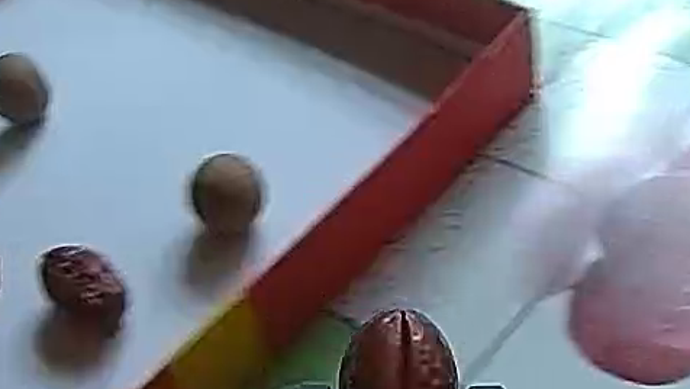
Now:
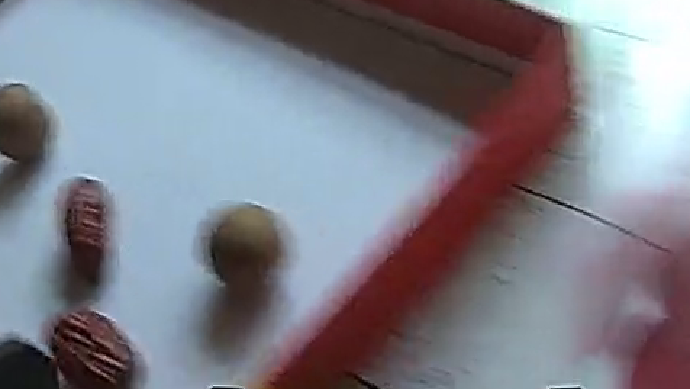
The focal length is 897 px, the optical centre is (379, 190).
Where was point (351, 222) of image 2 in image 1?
[324, 179]
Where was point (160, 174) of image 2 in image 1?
[147, 135]
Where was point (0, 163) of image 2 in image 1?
out of view
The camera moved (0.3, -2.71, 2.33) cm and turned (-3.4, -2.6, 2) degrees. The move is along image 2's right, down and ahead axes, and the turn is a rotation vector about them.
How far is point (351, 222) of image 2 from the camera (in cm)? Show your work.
Match in image 1: (324, 179)
Lens distortion: small
Corrected for the turn = (324, 179) rotated by (3.4, 2.6, -2) degrees = (363, 127)
Parallax in y = 127 - 222 = -95 px
Pixels from centre = 127 - 190 = -63 px
Depth = (focal length · move down - pixels from centre · move ahead) / parallax = (897 · (-2.71) - (-63) · 2.33) / (-95) = (-2430.87 - (-146.79)) / (-95) = -2284.08 / (-95) = 24.0 cm
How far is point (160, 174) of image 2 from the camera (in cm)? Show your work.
Match in image 1: (147, 135)
Lens distortion: small
Corrected for the turn = (147, 135) rotated by (3.4, 2.6, -2) degrees = (186, 90)
Parallax in y = 90 - 174 = -84 px
Pixels from centre = 90 - 190 = -100 px
Depth = (focal length · move down - pixels from centre · move ahead) / parallax = (897 · (-2.71) - (-100) · 2.33) / (-84) = (-2430.87 - (-233)) / (-84) = -2197.87 / (-84) = 26.2 cm
